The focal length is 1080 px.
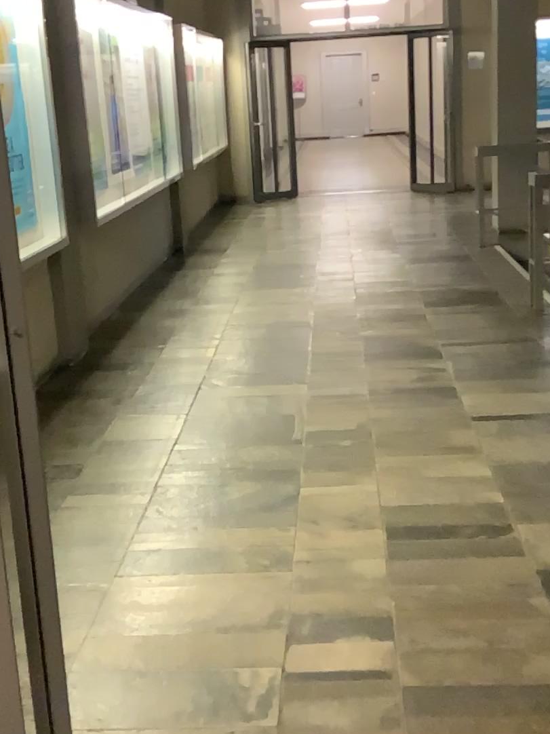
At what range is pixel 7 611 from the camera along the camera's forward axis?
197 centimetres

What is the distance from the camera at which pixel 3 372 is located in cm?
195

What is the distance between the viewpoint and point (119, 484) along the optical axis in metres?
4.30

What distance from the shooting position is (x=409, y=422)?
4815 mm

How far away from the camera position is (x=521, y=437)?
456 cm

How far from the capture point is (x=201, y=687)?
9.23ft

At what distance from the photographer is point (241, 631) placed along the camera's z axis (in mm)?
3088

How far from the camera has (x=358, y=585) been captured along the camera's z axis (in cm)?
332

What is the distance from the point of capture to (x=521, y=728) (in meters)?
2.54
